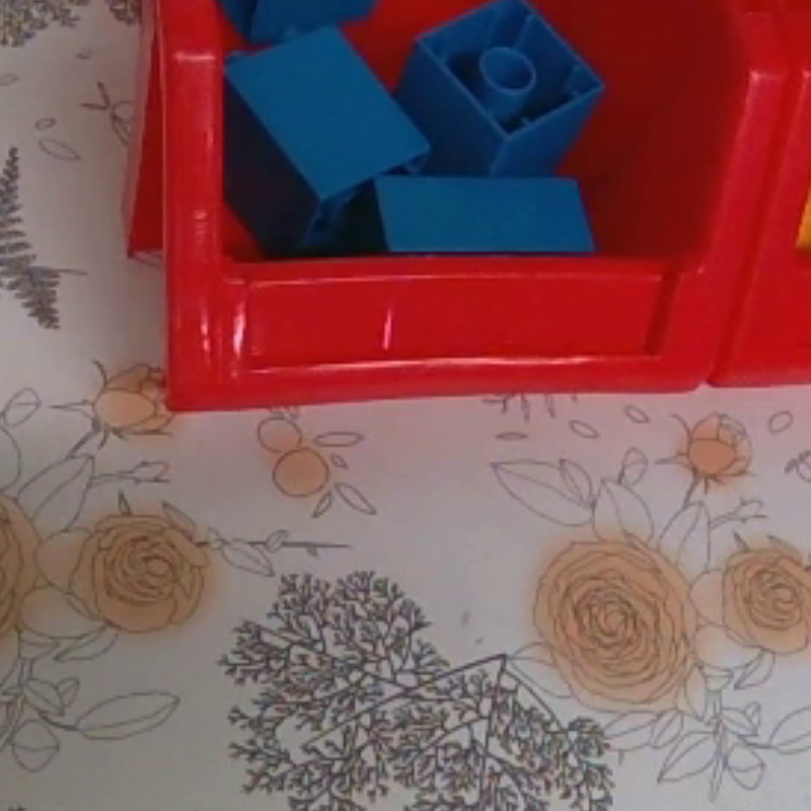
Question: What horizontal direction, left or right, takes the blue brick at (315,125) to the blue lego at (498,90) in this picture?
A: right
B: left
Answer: A

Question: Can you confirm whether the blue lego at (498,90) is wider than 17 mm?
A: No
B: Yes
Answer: B

